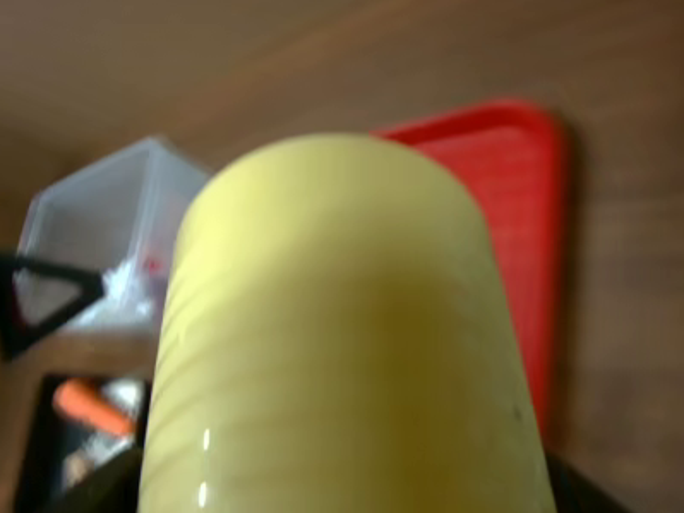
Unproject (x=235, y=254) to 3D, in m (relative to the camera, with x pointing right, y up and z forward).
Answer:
(-0.017, 0.000, 0.087)

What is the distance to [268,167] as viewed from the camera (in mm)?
98

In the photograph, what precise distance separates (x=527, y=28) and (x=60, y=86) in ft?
2.082

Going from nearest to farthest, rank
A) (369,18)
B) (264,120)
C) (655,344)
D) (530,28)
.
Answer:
(655,344)
(530,28)
(369,18)
(264,120)

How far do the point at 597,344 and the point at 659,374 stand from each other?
33mm

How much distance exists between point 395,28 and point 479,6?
0.084 m

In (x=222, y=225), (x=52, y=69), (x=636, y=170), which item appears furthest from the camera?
(x=52, y=69)

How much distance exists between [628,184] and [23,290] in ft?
1.133

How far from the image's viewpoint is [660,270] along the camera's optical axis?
0.291m

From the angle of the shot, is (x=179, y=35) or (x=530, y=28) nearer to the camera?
(x=530, y=28)

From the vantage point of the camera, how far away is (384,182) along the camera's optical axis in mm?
95

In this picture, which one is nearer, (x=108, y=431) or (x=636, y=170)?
(x=636, y=170)

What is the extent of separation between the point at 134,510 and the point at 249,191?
0.174 ft

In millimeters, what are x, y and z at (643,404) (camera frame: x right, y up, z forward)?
(152, -74, 277)

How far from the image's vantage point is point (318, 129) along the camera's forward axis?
0.521 m

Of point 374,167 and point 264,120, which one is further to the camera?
point 264,120

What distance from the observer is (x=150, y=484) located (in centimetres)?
7.6

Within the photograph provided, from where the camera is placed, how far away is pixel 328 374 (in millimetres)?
72

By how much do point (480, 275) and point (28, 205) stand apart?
1.021 m

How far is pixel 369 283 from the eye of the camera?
80 millimetres

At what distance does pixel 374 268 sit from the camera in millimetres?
82

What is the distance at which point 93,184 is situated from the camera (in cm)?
63.8

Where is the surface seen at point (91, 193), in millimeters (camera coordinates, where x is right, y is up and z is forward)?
(-298, 75, 660)
